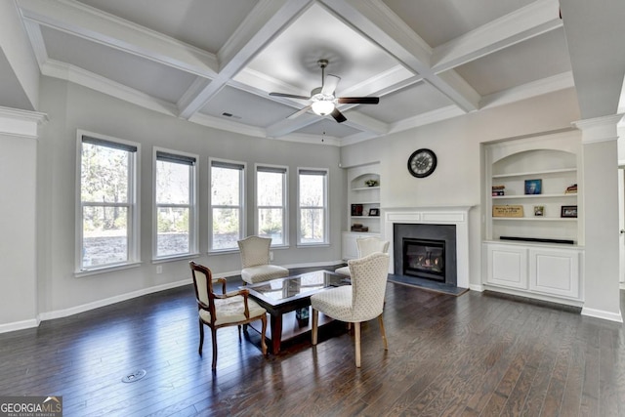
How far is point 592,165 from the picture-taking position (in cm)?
340

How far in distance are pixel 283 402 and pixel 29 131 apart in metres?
3.98

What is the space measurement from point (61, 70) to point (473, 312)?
6066 mm

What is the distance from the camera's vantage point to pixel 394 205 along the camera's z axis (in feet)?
18.6

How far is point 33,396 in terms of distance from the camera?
1.97m

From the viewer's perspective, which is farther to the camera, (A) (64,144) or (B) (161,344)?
(A) (64,144)

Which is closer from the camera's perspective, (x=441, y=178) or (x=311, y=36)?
(x=311, y=36)

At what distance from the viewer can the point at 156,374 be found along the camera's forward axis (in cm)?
223

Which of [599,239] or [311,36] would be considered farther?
[599,239]

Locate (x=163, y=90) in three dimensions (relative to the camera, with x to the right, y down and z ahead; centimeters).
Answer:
(-226, -180, 409)

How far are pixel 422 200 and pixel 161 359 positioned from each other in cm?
473

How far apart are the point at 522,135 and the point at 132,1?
5.12 m

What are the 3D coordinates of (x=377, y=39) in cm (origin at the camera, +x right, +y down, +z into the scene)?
(63, -165, 263)

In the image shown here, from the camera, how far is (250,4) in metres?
2.44

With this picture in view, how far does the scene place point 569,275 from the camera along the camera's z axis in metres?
3.69

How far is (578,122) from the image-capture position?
3.41m

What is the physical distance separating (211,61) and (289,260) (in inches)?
169

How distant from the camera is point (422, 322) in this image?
3254mm

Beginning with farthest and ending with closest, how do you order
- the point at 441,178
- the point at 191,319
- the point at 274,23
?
the point at 441,178 > the point at 191,319 > the point at 274,23

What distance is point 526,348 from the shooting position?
2.62 m

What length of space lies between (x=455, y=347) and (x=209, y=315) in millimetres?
2385

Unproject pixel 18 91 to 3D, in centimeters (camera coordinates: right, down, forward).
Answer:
(-288, -115, 263)

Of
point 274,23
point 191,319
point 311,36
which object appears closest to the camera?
point 274,23
